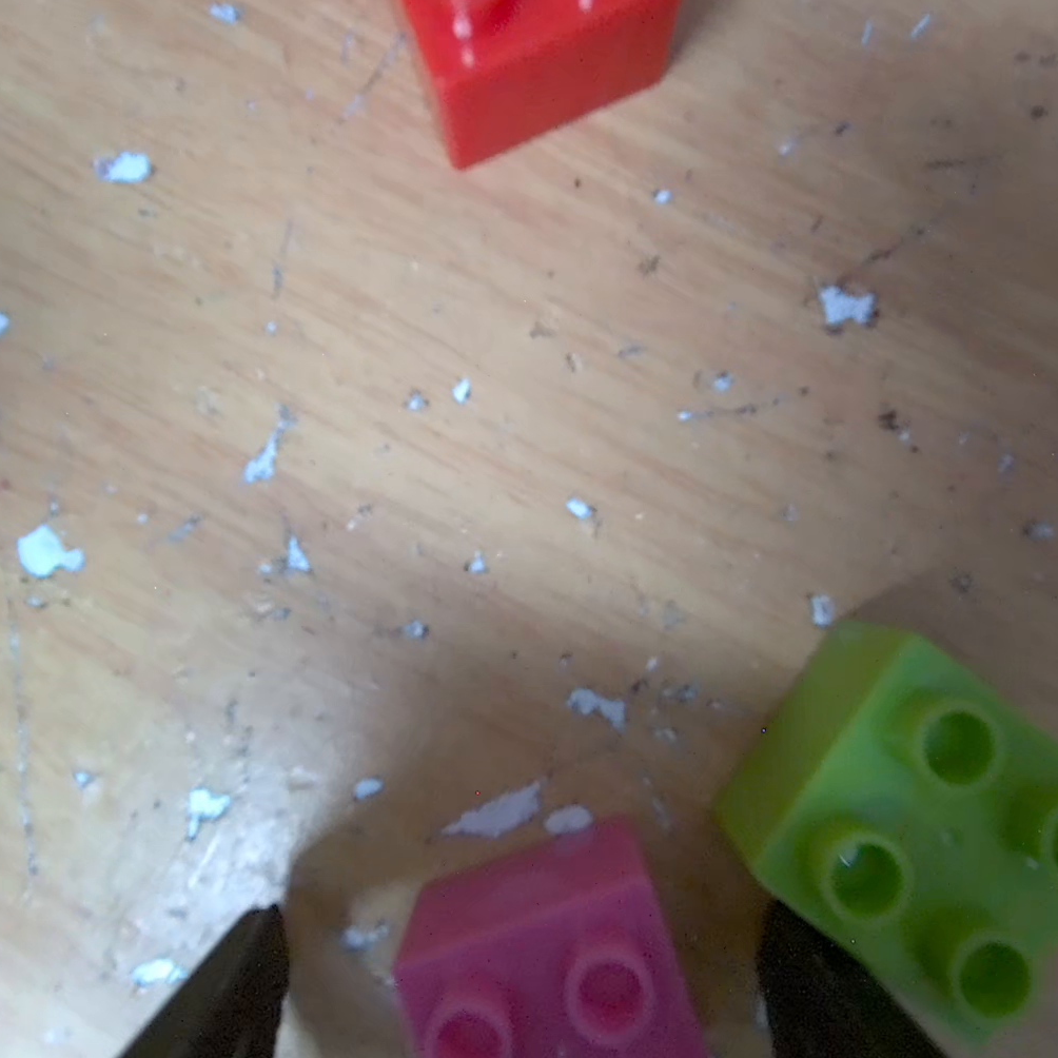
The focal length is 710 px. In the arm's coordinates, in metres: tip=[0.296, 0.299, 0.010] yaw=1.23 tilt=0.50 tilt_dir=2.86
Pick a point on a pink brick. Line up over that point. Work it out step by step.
Pink brick: pixel (559, 1010)
Going straight down, the gripper lands at: (503, 944)
Offset right in the image ≈ 0.007 m
Offset up in the image ≈ 0.001 m
Image right, in the arm's axes = (cos(yaw), sin(yaw)) = (cos(1.23), sin(1.23)) = (0.334, 0.942)
Image up, in the arm's axes = (-sin(yaw), cos(yaw)) = (-0.942, 0.334)
Move = offset right · image right + offset up · image up = 0.007 · (0.334, 0.942) + 0.001 · (-0.942, 0.334) = (0.001, 0.007) m
New position = tip + move = (0.296, 0.299) + (0.001, 0.007) = (0.297, 0.306) m
Distance to move = √(0.001² + 0.007²) = 0.007 m
Lined up to begin with (within 0.02 m)? 0.007 < 0.02, so yes
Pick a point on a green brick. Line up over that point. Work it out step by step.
Green brick: pixel (924, 822)
Going straight down, the gripper lands at: (503, 944)
Offset right in the image ≈ 0.046 m
Offset up in the image ≈ 0.022 m
Image right, in the arm's axes = (cos(yaw), sin(yaw)) = (cos(1.23), sin(1.23)) = (0.334, 0.942)
Image up, in the arm's axes = (-sin(yaw), cos(yaw)) = (-0.942, 0.334)
Move = offset right · image right + offset up · image up = 0.046 · (0.334, 0.942) + 0.022 · (-0.942, 0.334) = (-0.005, 0.051) m
New position = tip + move = (0.296, 0.299) + (-0.005, 0.051) = (0.291, 0.350) m
Distance to move = √((-0.005)² + 0.051²) = 0.051 m
Lined up to begin with (within 0.02 m)? 0.051 ≥ 0.02, so no
